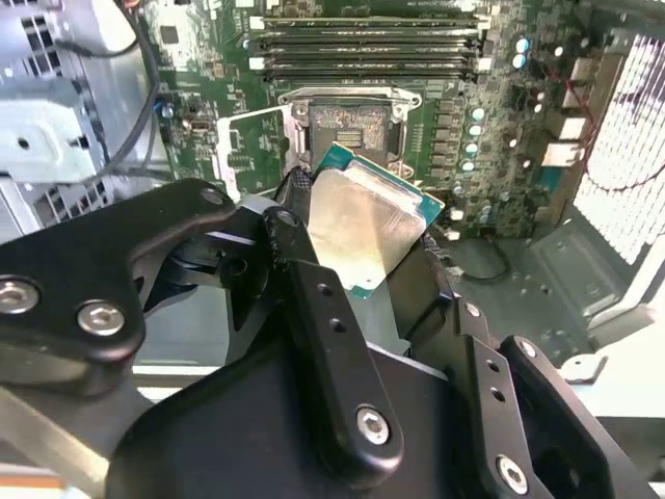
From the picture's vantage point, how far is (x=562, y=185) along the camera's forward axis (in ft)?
1.014

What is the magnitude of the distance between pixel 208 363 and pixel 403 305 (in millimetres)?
151

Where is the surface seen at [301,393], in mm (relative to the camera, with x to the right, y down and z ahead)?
(-5, 24, 69)

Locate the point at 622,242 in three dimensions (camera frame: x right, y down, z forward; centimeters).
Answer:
(17.7, -0.3, 24.7)

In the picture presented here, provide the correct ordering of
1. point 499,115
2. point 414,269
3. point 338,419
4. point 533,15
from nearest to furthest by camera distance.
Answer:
point 338,419 < point 414,269 < point 533,15 < point 499,115

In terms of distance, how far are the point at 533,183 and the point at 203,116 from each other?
263 millimetres

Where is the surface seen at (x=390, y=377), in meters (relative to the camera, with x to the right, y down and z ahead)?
(0.012, 0.026, 0.082)

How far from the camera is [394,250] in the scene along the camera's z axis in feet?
0.490

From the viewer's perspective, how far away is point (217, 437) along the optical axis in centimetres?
5.7

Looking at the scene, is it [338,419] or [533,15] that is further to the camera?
[533,15]

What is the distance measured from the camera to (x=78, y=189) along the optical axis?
312 mm

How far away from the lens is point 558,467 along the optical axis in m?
0.087

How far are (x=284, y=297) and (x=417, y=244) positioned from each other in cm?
7.4

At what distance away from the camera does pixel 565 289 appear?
0.267 metres

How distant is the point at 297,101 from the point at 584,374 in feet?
0.830

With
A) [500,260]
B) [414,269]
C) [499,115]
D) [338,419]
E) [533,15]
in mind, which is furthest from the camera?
[500,260]

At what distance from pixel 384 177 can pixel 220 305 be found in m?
0.196

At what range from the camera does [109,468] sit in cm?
5.3

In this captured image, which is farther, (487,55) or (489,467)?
(487,55)

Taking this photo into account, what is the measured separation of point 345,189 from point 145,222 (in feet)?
0.228

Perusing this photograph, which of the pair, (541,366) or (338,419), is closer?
(338,419)

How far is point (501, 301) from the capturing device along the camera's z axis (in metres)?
0.299

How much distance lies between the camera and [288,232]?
0.347 ft
